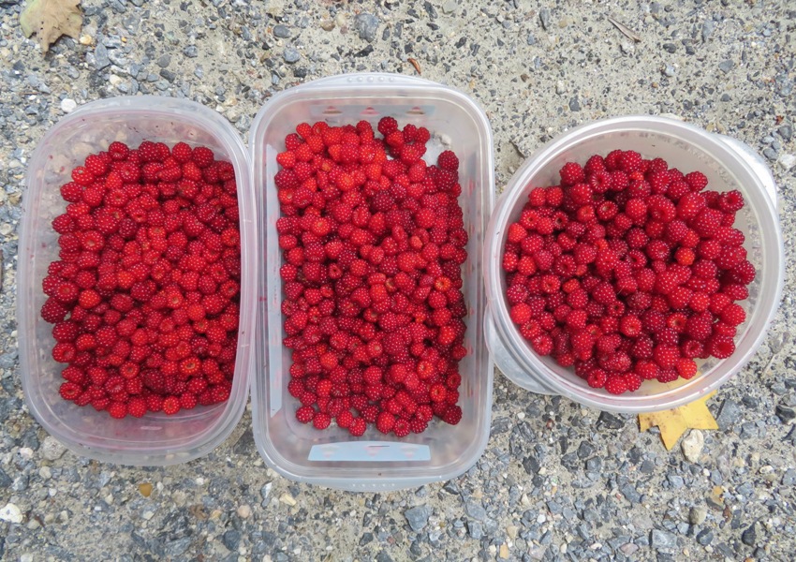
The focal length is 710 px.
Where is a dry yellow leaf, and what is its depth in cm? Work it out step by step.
Pixel: (679, 421)
Edge pixels: (640, 429), (712, 414)
Apparent size = √((712 − 640)² + (429 − 414)²) = 74 px
True size ≈ 4.4 cm
Distance = focal length × true size / apparent size = 710 × 4.4 / 74 = 42.2 cm
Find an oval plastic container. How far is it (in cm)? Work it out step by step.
Pixel: (275, 358)
Edge pixels: (362, 490), (379, 74)
Apparent size = √((379 − 362)² + (490 − 74)²) = 416 px
True size ≈ 22.9 cm
Distance = focal length × true size / apparent size = 710 × 22.9 / 416 = 39.1 cm
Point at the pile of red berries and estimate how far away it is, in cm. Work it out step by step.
Pixel: (370, 277)
Edge pixels: (359, 123), (384, 432)
Apparent size = √((384 − 359)² + (432 − 123)²) = 310 px
True size ≈ 16.6 cm
Distance = focal length × true size / apparent size = 710 × 16.6 / 310 = 38.0 cm
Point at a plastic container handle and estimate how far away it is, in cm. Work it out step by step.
Pixel: (374, 80)
Edge pixels: (313, 81), (438, 84)
Apparent size = √((438 − 313)² + (84 − 81)²) = 125 px
True size ≈ 6.7 cm
Distance = focal length × true size / apparent size = 710 × 6.7 / 125 = 38.1 cm
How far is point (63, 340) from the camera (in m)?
0.374
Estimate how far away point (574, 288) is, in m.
0.352
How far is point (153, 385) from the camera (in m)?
0.372
